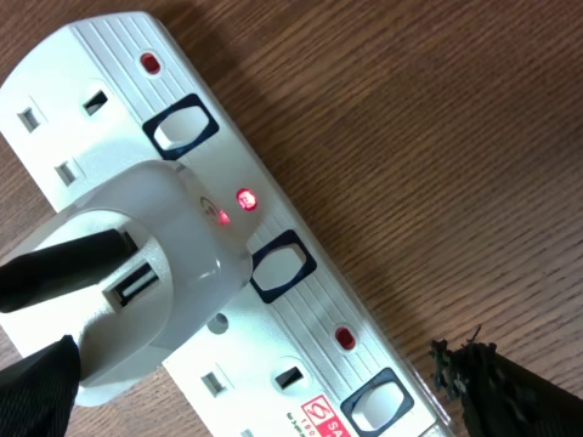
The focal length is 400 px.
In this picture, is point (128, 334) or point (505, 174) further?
point (505, 174)

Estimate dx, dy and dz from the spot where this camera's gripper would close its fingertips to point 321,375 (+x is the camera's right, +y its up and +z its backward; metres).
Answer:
(0.015, -0.015, -0.030)

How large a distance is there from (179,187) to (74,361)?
0.158 ft

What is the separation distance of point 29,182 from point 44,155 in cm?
3.9

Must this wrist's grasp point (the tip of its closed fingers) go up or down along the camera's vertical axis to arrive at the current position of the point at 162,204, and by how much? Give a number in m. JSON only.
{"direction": "up", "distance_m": 0.038}

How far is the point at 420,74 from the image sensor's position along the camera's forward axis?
135mm

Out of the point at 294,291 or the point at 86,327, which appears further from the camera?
the point at 294,291

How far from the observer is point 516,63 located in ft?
0.431

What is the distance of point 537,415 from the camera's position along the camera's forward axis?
0.070m

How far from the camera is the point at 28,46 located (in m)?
0.151

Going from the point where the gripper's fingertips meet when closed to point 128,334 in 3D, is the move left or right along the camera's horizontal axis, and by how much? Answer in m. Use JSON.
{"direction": "left", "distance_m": 0.035}

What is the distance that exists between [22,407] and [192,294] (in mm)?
40

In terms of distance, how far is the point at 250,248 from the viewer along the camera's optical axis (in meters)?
0.124

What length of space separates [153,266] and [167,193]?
0.059 feet

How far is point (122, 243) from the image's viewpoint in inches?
3.48

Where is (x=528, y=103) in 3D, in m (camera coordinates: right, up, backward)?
(0.077, 0.038, -0.132)

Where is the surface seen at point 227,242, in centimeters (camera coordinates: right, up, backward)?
(-1.6, -0.6, -10.0)

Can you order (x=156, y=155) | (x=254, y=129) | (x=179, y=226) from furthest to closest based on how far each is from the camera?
1. (x=254, y=129)
2. (x=156, y=155)
3. (x=179, y=226)

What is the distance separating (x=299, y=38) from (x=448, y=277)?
9.9 centimetres

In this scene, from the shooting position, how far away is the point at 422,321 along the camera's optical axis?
144 millimetres

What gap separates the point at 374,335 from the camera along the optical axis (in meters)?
0.129

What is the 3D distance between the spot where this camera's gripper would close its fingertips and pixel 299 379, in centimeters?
3.6

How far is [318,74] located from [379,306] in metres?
0.086

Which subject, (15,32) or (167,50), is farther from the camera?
(15,32)

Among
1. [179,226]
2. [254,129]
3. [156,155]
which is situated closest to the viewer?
[179,226]

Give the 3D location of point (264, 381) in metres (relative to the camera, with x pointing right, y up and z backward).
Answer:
(-0.009, -0.053, -0.127)

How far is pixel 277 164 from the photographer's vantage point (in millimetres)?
144
